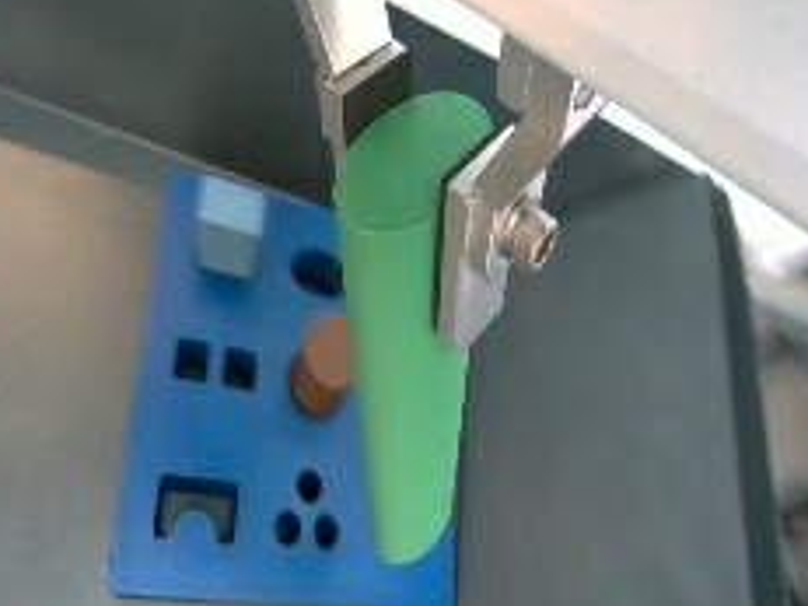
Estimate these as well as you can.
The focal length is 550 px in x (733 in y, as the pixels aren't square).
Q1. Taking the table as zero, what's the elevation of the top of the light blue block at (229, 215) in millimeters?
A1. 99mm

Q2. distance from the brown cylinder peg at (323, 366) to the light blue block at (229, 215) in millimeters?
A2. 97mm

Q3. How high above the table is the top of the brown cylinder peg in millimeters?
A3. 99mm

